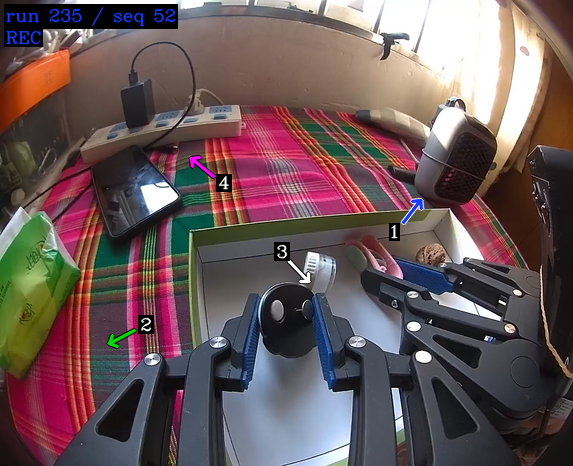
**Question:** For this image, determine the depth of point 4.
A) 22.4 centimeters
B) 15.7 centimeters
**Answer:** A) 22.4 centimeters

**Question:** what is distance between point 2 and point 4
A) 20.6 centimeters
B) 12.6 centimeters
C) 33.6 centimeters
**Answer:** A) 20.6 centimeters

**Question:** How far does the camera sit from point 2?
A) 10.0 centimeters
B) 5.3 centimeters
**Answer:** A) 10.0 centimeters

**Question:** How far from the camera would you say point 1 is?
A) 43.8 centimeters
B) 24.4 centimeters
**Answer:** B) 24.4 centimeters

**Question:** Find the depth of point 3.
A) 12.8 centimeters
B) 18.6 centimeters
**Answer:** A) 12.8 centimeters

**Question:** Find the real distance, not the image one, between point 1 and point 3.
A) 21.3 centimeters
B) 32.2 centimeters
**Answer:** A) 21.3 centimeters

